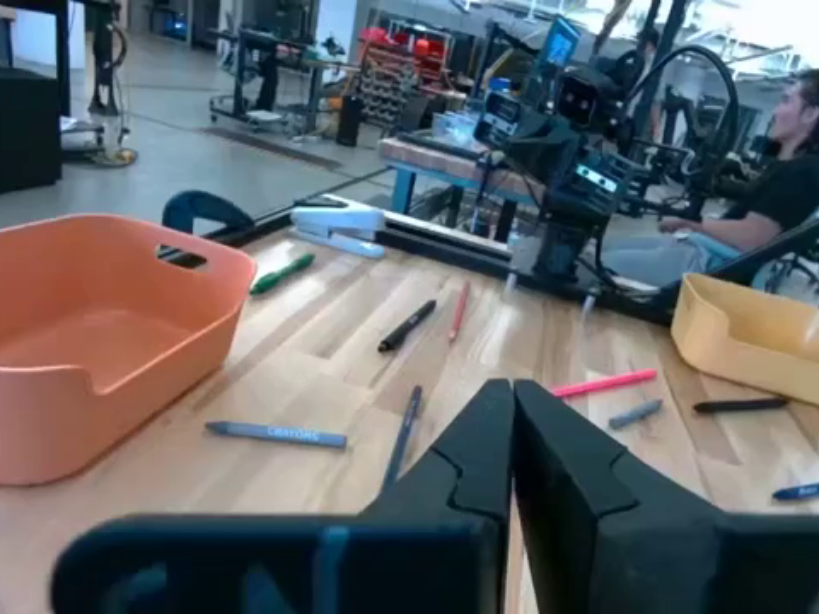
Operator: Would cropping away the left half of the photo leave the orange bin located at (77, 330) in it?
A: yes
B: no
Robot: B
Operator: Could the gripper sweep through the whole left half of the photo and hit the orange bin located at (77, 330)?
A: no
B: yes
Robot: B
